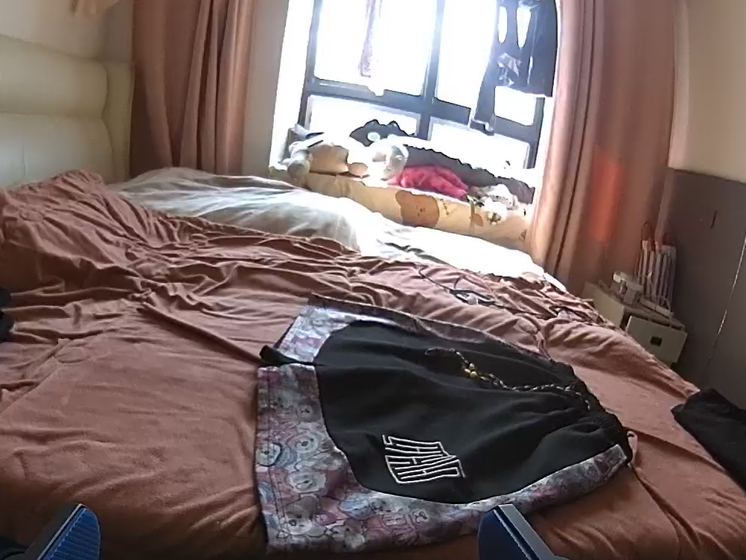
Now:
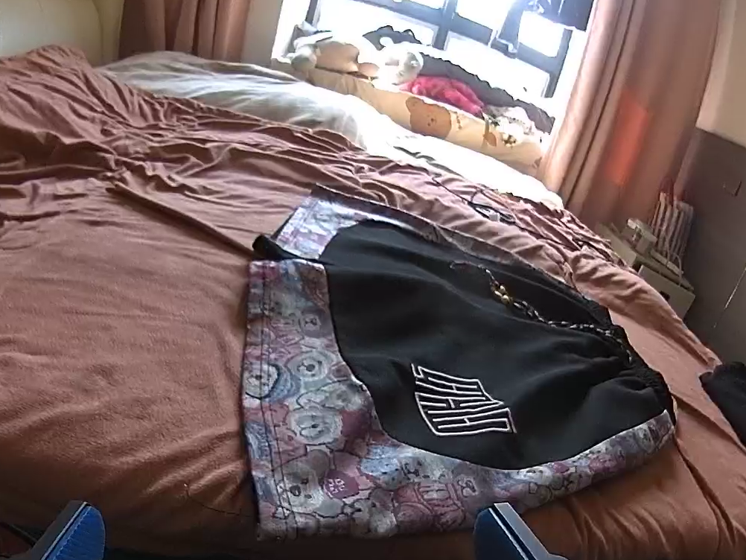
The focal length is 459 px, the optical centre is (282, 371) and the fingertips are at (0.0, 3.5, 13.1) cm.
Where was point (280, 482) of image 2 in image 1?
[282, 517]
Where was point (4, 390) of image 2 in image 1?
[85, 465]
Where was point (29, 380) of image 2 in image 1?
[102, 459]
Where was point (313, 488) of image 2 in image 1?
[305, 521]
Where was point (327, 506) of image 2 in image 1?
[314, 530]
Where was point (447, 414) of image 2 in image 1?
[409, 468]
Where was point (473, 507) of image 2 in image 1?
[423, 529]
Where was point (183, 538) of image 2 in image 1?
out of view
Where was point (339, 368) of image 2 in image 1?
[326, 443]
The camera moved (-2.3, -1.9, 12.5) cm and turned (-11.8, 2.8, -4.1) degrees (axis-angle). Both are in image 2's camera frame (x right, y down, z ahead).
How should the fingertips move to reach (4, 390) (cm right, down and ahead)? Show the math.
Match in image 1: (85, 465)
Lens distortion: too large to triangulate
Depth: about 25.4 cm
Right of the camera: about -17.7 cm
Down from the camera: about 1.2 cm
From the fingertips = (right, down, depth) - fingertips = (-17.7, 1.2, 25.4) - (0.0, 3.5, 13.1) = (-17.7, -2.3, 12.3) cm
Between the fingers? no
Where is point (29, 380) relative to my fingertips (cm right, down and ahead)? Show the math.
Match in image 1: (102, 459)
Lens distortion: too large to triangulate
Depth: about 26.7 cm
Right of the camera: about -16.5 cm
Down from the camera: about 0.6 cm
From the fingertips = (right, down, depth) - fingertips = (-16.5, 0.6, 26.7) - (0.0, 3.5, 13.1) = (-16.5, -2.9, 13.6) cm
Between the fingers? no
